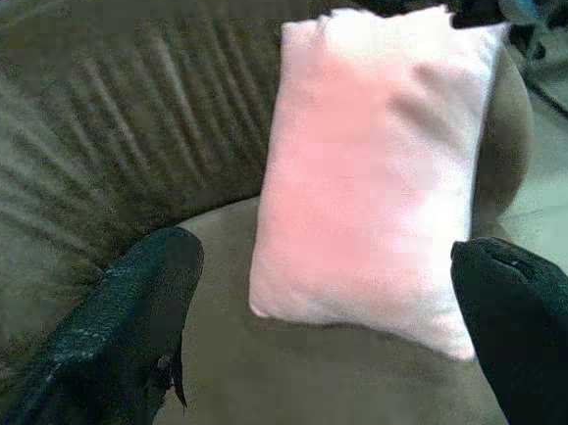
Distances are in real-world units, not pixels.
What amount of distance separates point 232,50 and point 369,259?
0.369 m

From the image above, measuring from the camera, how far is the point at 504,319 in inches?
3.08

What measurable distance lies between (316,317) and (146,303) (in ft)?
1.382

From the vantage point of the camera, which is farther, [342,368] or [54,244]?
[54,244]

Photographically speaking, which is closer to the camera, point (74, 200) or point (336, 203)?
point (336, 203)

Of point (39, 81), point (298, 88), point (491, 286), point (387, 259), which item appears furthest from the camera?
point (39, 81)

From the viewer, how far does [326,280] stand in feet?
1.439

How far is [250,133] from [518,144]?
0.376 meters

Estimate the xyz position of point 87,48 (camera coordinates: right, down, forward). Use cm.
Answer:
(-27.1, -22.7, 56.3)

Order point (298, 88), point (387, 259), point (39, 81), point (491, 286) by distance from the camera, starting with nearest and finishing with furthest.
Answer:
point (491, 286) < point (387, 259) < point (298, 88) < point (39, 81)

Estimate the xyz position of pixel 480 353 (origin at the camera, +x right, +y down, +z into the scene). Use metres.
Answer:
(0.044, 0.032, 0.087)

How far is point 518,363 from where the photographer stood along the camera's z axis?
74 mm

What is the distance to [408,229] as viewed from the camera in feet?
1.347

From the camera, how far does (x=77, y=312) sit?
0.215 feet

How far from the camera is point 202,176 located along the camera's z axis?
0.661m

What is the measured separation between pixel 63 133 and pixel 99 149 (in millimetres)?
50

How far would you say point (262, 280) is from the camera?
488mm

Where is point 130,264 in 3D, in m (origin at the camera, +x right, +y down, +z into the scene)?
(-0.030, 0.010, 0.078)

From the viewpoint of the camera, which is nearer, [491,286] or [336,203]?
[491,286]

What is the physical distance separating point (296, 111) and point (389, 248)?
193 mm

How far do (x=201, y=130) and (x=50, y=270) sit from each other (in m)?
0.295

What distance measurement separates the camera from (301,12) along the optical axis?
562mm

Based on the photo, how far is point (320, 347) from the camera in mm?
476
